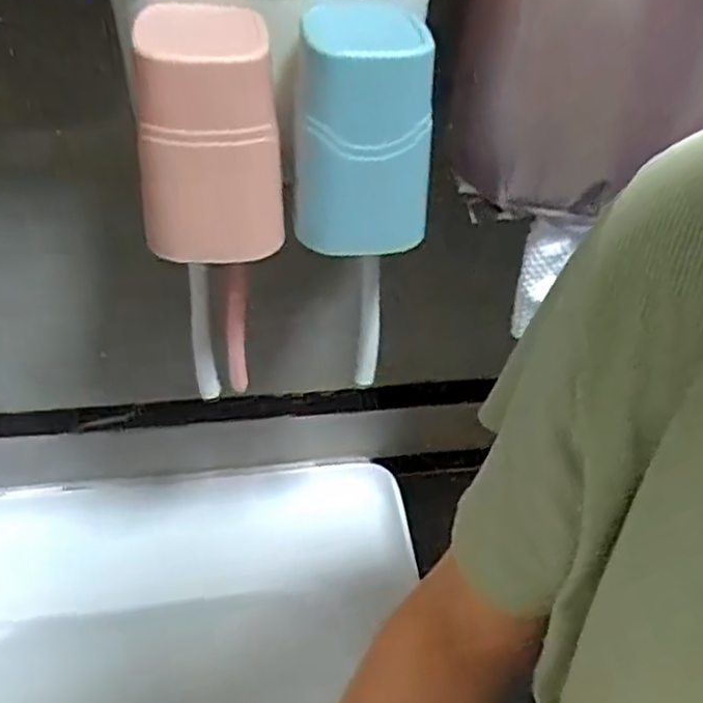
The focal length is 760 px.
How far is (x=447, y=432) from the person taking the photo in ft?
2.316

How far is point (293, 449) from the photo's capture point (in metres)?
0.679

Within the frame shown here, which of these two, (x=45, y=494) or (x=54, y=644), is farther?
(x=45, y=494)

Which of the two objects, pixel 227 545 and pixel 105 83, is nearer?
pixel 105 83

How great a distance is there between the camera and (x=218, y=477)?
0.683 metres

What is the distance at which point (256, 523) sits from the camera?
0.661m

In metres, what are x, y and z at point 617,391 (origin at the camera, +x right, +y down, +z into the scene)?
(0.088, 0.013, 0.246)

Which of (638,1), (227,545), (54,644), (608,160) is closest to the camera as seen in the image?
(638,1)

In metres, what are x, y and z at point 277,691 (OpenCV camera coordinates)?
(-0.065, 0.297, 0.649)

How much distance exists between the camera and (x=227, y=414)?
0.636 metres

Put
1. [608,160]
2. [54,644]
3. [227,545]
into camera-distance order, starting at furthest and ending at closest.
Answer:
[227,545], [54,644], [608,160]

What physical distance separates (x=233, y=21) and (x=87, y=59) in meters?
0.066

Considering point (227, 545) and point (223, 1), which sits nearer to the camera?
point (223, 1)

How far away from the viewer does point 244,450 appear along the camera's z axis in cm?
67.0

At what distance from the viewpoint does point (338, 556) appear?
64.6cm

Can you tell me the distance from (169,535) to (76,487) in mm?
95

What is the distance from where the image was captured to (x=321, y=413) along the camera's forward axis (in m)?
0.653

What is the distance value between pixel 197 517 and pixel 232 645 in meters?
0.113

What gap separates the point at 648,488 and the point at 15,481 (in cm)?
56.9

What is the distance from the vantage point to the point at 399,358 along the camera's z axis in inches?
24.46

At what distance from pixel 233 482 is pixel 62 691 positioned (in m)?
0.213

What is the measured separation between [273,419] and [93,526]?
17.9 cm

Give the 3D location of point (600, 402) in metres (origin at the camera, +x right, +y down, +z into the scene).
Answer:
(0.084, 0.017, 0.252)
